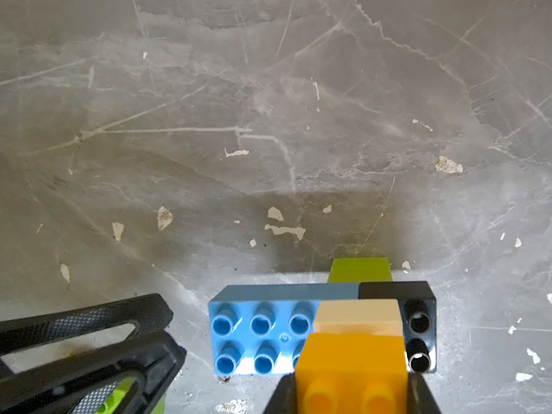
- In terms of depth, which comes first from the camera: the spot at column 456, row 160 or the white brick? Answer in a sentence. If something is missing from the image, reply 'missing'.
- Pretty sure it's the white brick.
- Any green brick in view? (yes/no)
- Yes
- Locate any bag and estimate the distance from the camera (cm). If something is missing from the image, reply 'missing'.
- missing
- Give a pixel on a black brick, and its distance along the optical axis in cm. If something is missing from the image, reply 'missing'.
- column 418, row 312, 11.8 centimeters
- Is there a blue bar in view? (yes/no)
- Yes
